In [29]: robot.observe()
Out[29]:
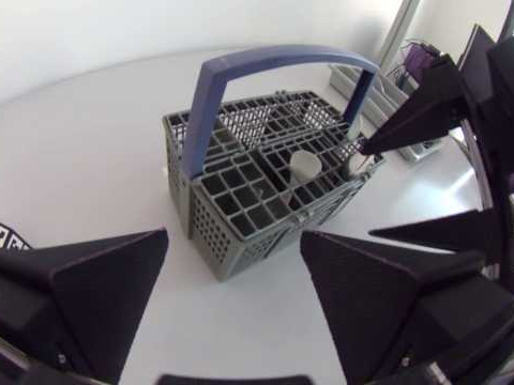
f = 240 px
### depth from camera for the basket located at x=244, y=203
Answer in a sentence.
It's 18 centimeters away.

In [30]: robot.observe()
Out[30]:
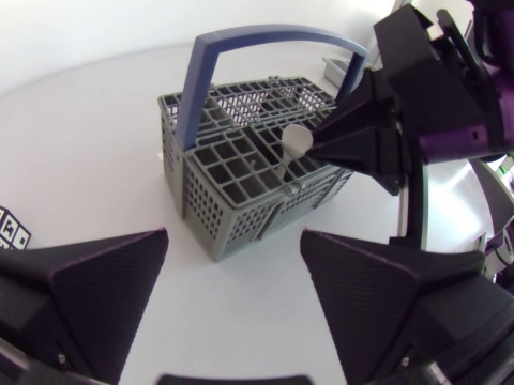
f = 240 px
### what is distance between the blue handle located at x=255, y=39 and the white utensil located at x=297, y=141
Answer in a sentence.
They're about 9 centimeters apart.

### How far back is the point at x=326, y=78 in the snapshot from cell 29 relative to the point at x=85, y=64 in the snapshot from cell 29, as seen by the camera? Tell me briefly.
About 26 centimeters.

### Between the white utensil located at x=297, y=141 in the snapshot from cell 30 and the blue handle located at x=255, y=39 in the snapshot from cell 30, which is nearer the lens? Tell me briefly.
Closer: the blue handle

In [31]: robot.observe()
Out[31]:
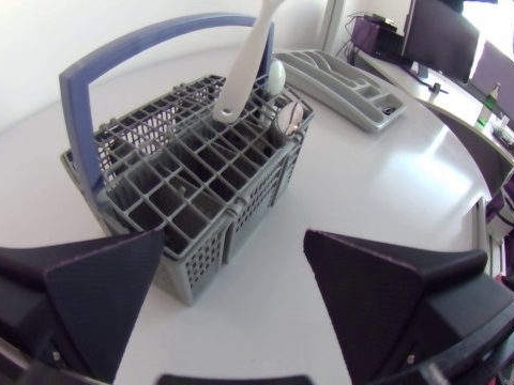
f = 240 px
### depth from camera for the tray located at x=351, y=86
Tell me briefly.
Depth: 58 centimeters.

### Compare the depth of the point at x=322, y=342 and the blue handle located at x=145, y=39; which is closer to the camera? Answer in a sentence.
That's the blue handle located at x=145, y=39.

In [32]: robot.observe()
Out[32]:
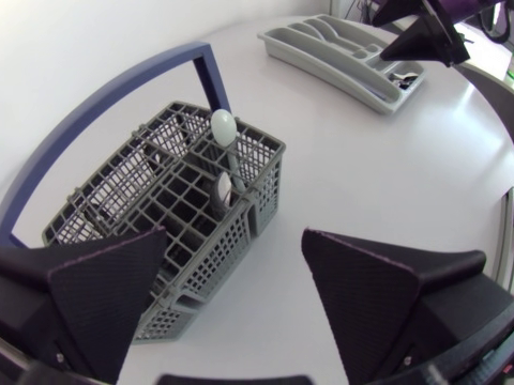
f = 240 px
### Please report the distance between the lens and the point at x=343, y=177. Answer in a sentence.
It's roughly 33 centimeters from the lens.

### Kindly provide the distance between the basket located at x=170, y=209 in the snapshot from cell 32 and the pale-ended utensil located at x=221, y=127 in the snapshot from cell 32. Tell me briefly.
Estimated: 8 centimeters.

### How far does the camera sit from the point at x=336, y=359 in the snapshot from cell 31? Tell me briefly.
19 centimeters from the camera.

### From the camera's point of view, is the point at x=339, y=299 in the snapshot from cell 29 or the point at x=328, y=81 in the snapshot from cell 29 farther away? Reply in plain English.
Looks like the point at x=328, y=81 in the snapshot from cell 29.

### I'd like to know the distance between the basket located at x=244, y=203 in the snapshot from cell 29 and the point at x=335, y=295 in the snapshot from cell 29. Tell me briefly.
Just about 11 centimeters.

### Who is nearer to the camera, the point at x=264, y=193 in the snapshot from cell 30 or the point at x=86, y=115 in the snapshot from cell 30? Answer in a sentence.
The point at x=264, y=193 in the snapshot from cell 30 is closer.

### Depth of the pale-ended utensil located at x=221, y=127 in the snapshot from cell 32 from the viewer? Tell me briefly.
Roughly 19 centimeters.

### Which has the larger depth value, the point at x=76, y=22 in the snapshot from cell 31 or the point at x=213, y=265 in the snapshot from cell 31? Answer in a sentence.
The more distant is the point at x=76, y=22 in the snapshot from cell 31.

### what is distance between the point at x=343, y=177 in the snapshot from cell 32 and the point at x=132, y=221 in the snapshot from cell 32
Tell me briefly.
About 28 centimeters, straight-line.

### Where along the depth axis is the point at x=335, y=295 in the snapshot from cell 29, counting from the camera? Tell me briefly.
Looks like 8 centimeters.

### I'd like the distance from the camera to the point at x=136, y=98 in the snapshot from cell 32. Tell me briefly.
Approximately 46 centimeters.

